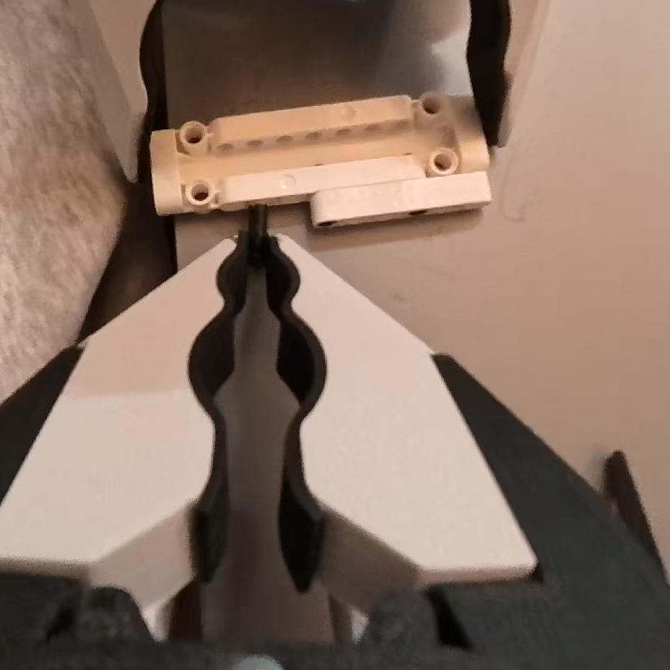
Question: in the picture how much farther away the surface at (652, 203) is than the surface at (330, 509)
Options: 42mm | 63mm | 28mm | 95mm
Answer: 95mm

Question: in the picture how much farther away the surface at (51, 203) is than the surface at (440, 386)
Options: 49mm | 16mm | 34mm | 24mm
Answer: 49mm

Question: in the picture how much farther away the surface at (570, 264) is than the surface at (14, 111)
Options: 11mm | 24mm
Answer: 24mm

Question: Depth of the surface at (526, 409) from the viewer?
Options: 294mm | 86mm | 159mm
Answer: 159mm

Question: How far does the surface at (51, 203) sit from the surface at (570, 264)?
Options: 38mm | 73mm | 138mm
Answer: 138mm

